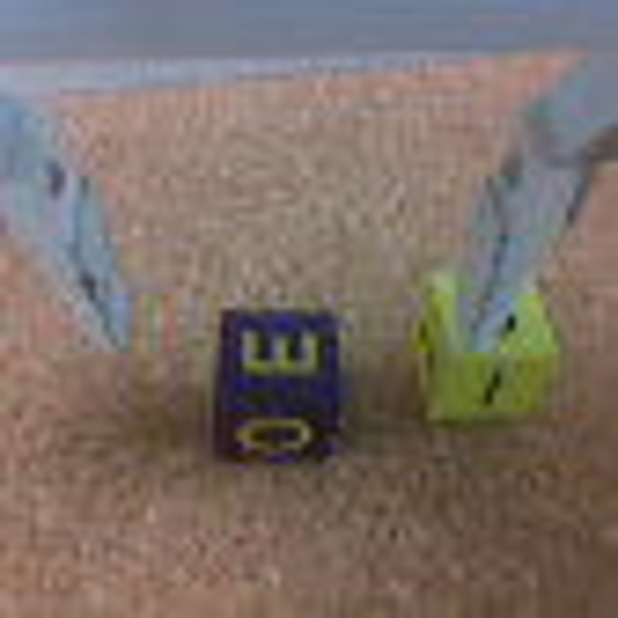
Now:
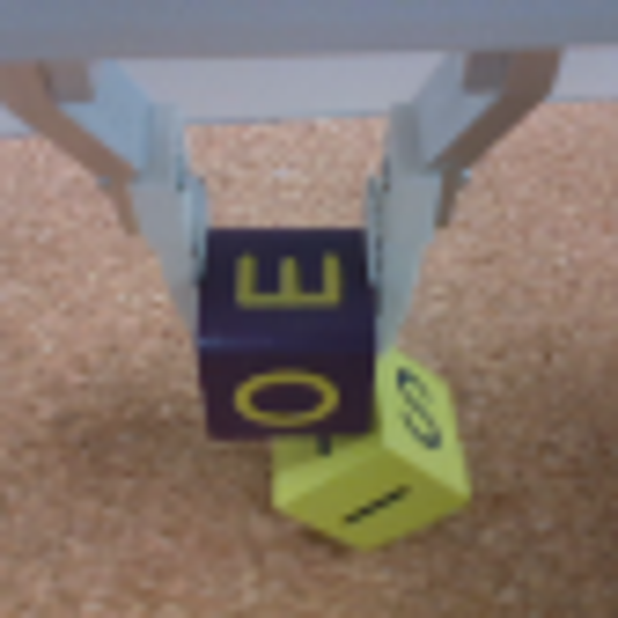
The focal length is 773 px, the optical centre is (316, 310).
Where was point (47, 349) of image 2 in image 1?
[246, 270]
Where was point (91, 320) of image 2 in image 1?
[274, 245]
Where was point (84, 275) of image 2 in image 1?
[260, 208]
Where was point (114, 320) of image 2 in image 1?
[292, 245]
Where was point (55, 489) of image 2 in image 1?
hidden
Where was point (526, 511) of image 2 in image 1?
out of view
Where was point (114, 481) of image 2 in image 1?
hidden
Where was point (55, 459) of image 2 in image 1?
hidden
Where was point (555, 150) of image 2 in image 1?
out of view
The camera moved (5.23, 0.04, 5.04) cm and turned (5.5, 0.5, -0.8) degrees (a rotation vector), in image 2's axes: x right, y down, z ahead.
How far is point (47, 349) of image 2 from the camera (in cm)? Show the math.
Same point in image 1: (246, 270)
Lens distortion: small
With the camera's turn undone = (246, 270) rotated by (-5.5, -0.5, 0.8) degrees = (239, 343)
Disparity in x = 239 - 47 = 192 px
Pixels from centre = 239 - 316 = -77 px
Depth = (focal length * move right - pixels from centre * move ahead) / disparity = (773 * 5.23 - (-77) * 5.04) / 192 = (4042.79 - (-388.08)) / 192 = 4430.87 / 192 = 23.1 cm
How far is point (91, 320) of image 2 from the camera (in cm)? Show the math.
Same point in image 1: (274, 245)
Lens distortion: small
With the camera's turn undone = (274, 245) rotated by (-5.5, -0.5, 0.8) degrees = (268, 319)
Disparity in x = 268 - 91 = 177 px
Pixels from centre = 268 - 316 = -48 px
Depth = (focal length * move right - pixels from centre * move ahead) / disparity = (773 * 5.23 - (-48) * 5.04) / 177 = (4042.79 - (-241.92)) / 177 = 4284.71 / 177 = 24.2 cm
